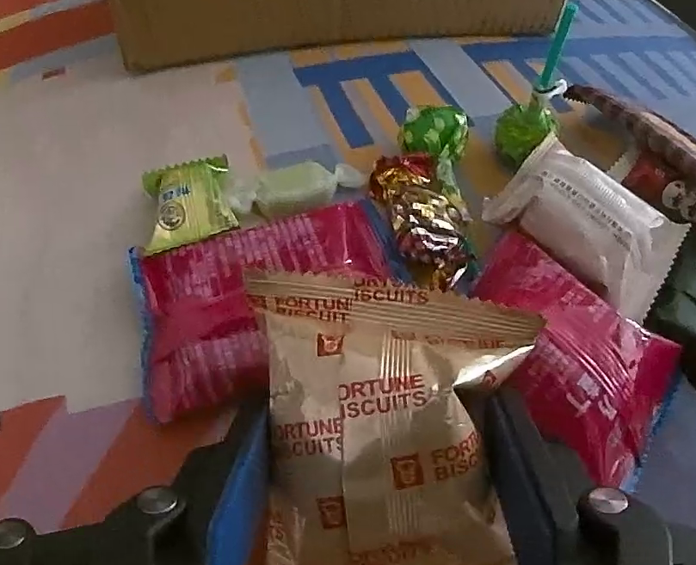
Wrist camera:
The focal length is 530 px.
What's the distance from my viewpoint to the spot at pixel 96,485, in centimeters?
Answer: ~12.1 cm.
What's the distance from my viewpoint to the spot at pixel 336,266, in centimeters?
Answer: ~14.4 cm.
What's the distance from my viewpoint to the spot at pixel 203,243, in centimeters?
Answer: ~14.7 cm.
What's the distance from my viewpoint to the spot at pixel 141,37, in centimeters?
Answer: ~20.3 cm.
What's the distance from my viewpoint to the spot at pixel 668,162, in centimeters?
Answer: ~16.5 cm.
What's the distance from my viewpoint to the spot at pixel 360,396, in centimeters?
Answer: ~10.3 cm.
